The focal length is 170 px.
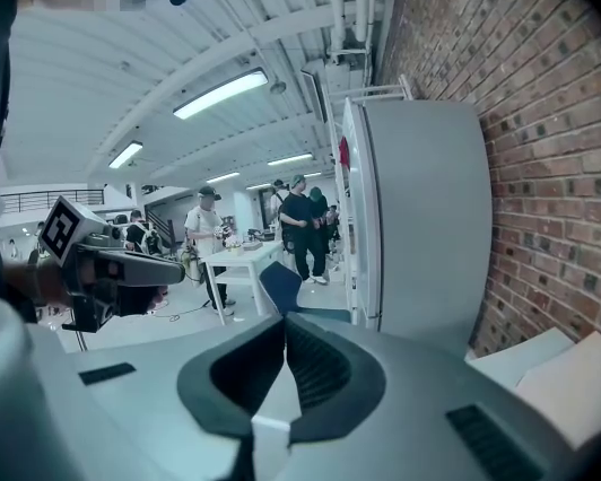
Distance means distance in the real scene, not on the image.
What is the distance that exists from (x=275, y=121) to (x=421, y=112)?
2964 millimetres

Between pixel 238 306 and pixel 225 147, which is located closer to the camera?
pixel 238 306

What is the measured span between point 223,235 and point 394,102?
1.787 meters

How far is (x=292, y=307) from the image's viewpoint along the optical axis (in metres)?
1.124

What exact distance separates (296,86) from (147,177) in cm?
430.8

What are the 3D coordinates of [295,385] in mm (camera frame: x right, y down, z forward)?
(-16, 978, 958)

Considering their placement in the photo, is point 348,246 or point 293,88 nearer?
point 348,246

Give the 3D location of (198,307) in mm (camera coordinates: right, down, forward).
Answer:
(-1368, 932, 2001)

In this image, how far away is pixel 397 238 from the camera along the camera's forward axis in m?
0.568

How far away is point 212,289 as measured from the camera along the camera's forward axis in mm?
1580

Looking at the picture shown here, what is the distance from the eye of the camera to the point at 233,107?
2016mm

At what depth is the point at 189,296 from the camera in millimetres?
2313

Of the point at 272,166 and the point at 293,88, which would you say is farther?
the point at 272,166

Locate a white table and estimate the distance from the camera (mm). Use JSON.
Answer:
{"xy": [245, 262], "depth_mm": 1380}

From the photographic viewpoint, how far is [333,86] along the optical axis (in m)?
1.548

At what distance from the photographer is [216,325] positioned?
1.641 metres

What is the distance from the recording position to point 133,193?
10.527 feet

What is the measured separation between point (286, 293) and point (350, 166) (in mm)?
825
